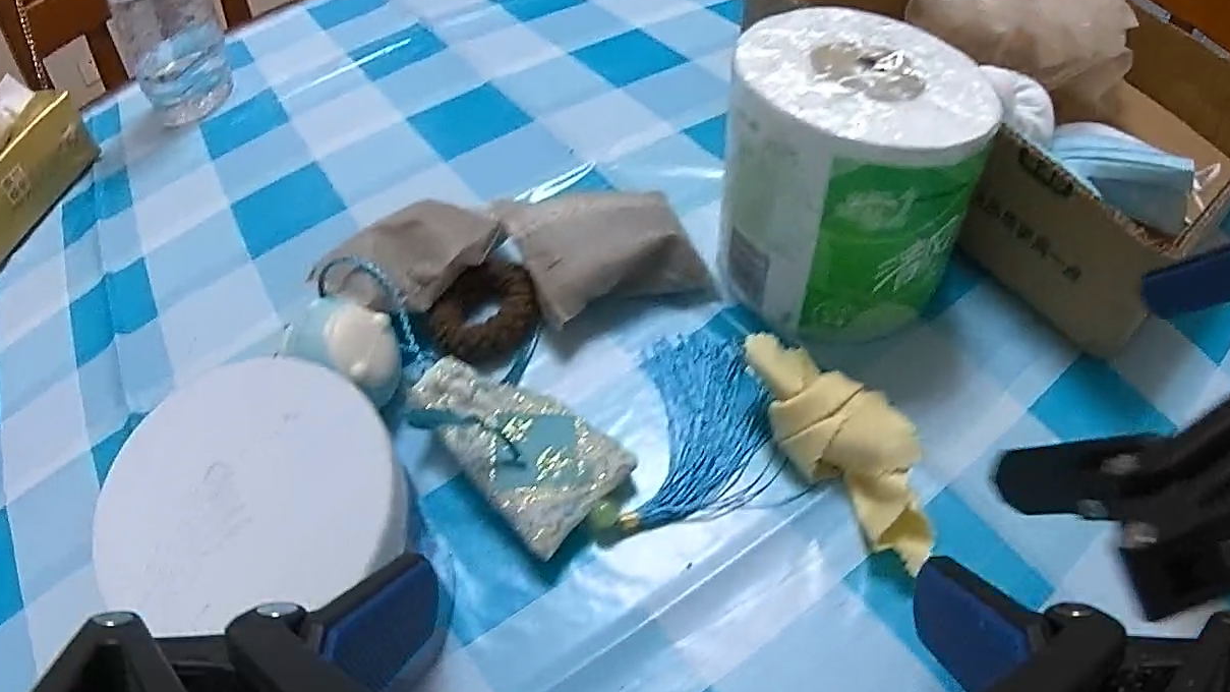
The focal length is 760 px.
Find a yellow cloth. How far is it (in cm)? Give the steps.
Location: (838, 439)
Edge pixels: (749, 335), (931, 530)
Apparent size = √((931 − 749)² + (530 − 335)²) = 267 px
Physical size ≈ 9.1 cm
Depth = focal length × physical size / apparent size = 760 × 9.1 / 267 = 25.9 cm
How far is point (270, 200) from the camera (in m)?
0.348
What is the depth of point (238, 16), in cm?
69.8
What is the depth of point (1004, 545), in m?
0.245
